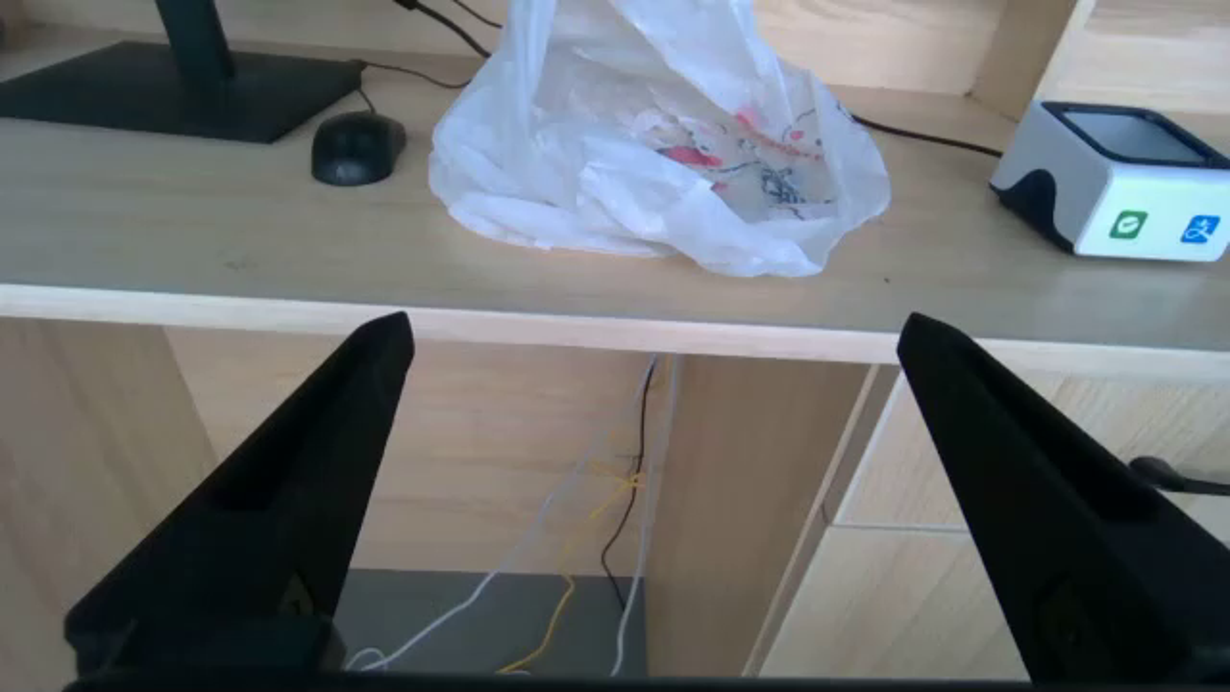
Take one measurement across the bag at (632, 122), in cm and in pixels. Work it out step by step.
Actual size ≈ 29.2 cm
Endpoints: (460, 98), (878, 157)
Size in pixels = sqrt((878 - 460)^2 + (157 - 98)^2) = 422 px
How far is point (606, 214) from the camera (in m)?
0.312
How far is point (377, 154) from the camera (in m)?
0.421
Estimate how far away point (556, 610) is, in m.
1.181
